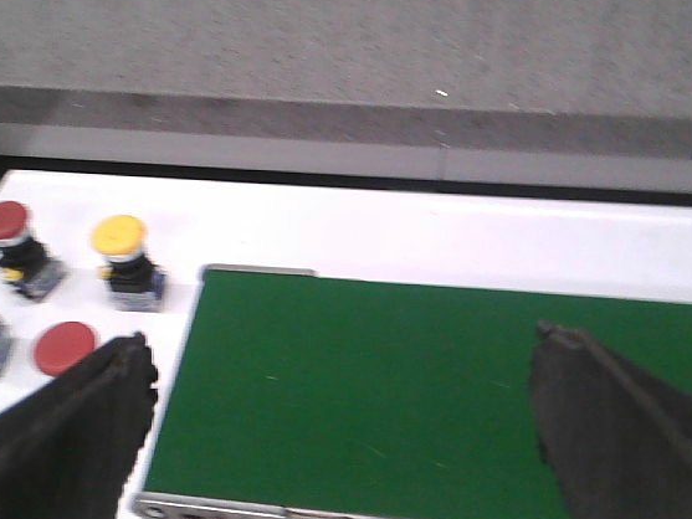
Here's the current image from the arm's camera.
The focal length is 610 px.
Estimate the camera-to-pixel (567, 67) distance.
About 53.0 centimetres.
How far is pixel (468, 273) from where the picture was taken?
About 49.9 centimetres.
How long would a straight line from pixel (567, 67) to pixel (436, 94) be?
About 12.4 centimetres.
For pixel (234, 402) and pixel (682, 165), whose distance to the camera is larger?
Pixel (682, 165).
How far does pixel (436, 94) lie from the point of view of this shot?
About 50.4 centimetres.
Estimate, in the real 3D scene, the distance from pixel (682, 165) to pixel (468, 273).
About 20.9 centimetres.
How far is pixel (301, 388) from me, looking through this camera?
About 35.7 centimetres.
